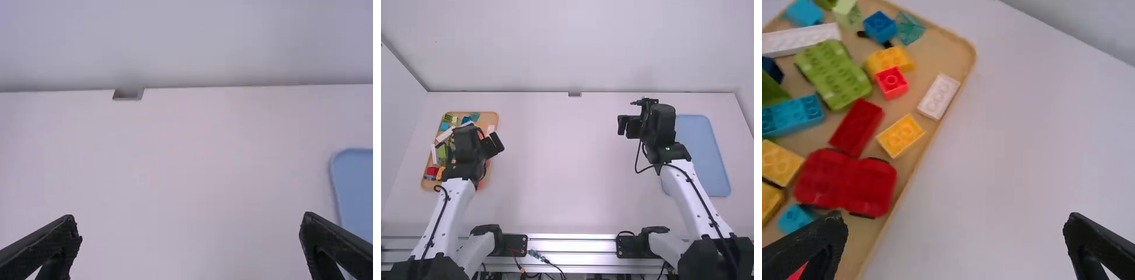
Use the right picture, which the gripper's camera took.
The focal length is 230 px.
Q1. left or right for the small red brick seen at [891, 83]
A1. Left.

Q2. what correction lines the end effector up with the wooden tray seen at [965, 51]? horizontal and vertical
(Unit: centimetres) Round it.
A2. Right: 2 cm, up: 4 cm.

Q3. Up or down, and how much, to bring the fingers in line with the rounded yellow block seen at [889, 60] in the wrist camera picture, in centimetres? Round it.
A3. Up: 4 cm.

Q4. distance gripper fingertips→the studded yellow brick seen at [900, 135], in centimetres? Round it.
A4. 18 cm.

